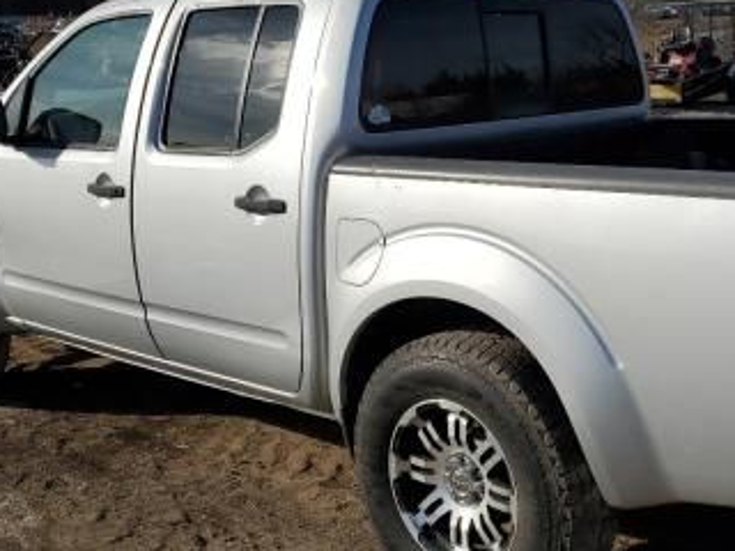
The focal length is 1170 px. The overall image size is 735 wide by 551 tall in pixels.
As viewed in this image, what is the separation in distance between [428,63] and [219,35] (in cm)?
78

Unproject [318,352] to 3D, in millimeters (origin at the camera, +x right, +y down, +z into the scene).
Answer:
(-159, 253, 3889)

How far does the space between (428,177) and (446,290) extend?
338 millimetres

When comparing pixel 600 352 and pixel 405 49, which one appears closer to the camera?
pixel 600 352

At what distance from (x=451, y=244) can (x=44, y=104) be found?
97.1 inches

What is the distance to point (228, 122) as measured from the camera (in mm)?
4146

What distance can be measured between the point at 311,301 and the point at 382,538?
31.1 inches

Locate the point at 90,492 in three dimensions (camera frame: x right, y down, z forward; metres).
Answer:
(-1.07, 0.84, 4.70)

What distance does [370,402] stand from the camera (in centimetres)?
360

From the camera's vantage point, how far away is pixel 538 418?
3.14 metres

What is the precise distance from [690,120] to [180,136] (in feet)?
6.87

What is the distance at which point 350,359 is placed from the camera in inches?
149

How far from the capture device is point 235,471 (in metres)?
4.82

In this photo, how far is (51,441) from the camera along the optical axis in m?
5.29

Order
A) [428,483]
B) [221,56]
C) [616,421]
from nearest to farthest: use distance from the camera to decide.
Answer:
[616,421] < [428,483] < [221,56]

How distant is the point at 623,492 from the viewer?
304cm

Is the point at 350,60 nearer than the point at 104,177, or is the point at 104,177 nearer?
the point at 350,60

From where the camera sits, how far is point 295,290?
3.87 m

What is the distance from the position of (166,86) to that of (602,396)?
2222mm

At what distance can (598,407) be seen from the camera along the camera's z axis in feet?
9.83

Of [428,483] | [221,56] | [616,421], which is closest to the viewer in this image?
[616,421]

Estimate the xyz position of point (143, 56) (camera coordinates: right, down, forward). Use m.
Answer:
(-0.84, -0.83, 4.55)
